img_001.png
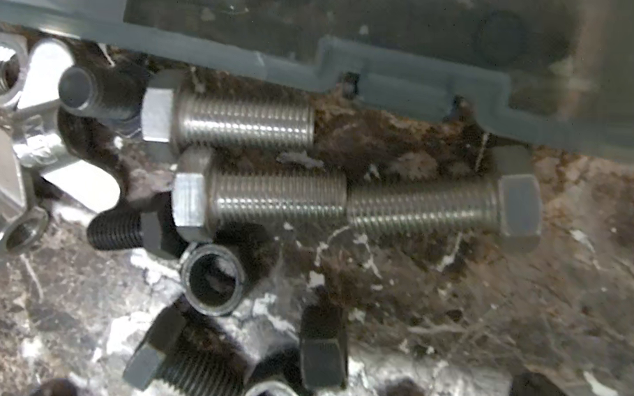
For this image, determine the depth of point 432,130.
14.4 cm
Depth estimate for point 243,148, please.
15.2 cm
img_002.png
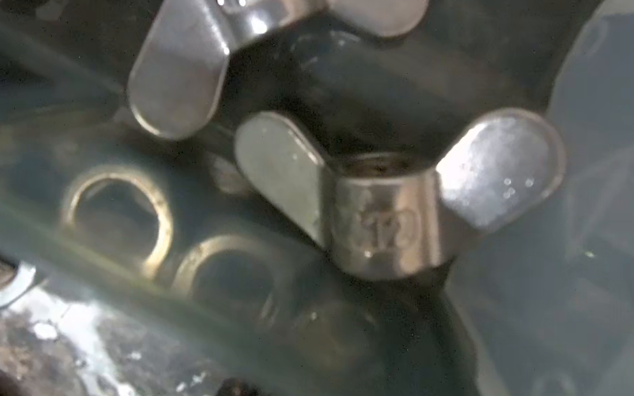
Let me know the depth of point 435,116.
9.2 cm
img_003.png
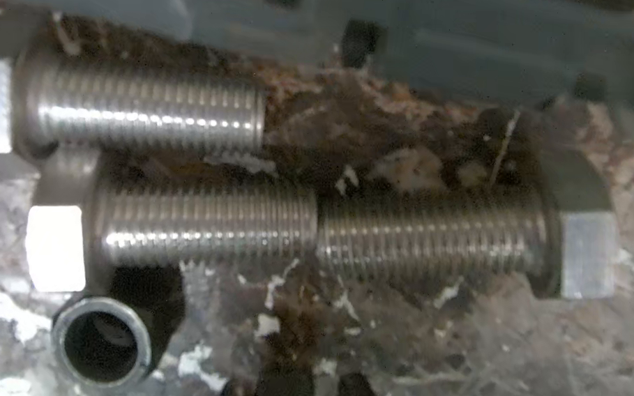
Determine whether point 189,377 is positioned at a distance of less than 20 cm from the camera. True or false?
True
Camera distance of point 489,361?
11.3 cm
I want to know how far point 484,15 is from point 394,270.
5.6 cm
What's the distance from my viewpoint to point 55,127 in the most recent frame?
7.7 cm
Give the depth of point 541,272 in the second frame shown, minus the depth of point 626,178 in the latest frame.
-3.2 cm
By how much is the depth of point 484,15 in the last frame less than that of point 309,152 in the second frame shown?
3.9 cm
